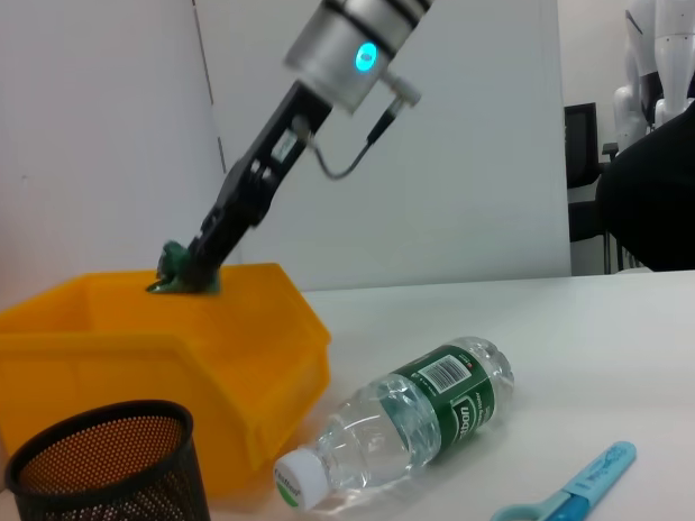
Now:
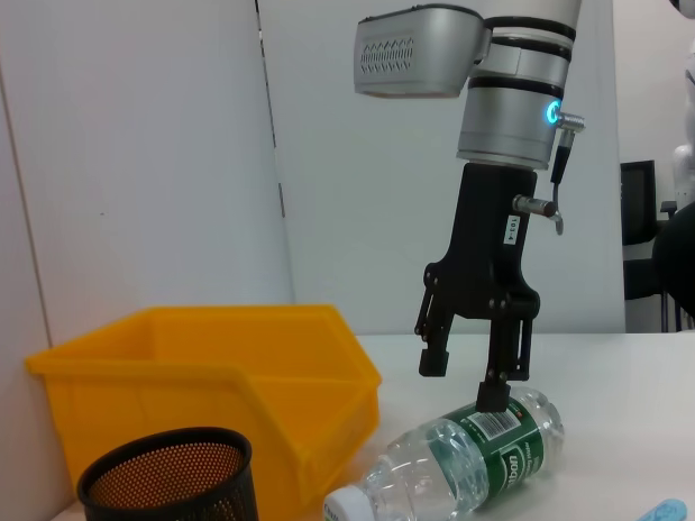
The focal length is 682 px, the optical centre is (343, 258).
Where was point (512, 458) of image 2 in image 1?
[464, 409]
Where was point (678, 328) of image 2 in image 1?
[620, 267]
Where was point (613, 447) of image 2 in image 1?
[562, 391]
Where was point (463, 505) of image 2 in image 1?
[416, 458]
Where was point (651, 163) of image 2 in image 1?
[593, 105]
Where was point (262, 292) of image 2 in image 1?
hidden
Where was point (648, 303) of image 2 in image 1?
[591, 244]
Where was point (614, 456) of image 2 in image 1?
[563, 400]
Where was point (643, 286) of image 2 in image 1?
[585, 228]
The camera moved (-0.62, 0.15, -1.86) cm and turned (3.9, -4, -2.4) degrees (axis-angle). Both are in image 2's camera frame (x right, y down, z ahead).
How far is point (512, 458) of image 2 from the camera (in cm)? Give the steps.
Match in image 1: (464, 409)
Lens distortion: small
Corrected for the turn = (464, 409) rotated by (-3.9, 4, 2.4) degrees = (509, 467)
Parallax in y = 467 − 458 = 9 px, too small to triangulate
Estimated depth ≈ 43.9 cm
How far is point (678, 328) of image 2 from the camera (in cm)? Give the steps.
Match in image 1: (620, 267)
Lens distortion: small
Corrected for the turn = (620, 267) rotated by (-3.9, 4, 2.4) degrees = (677, 328)
Parallax in x = 677 − 678 = -1 px, too small to triangulate
Estimated depth ≈ 233.5 cm
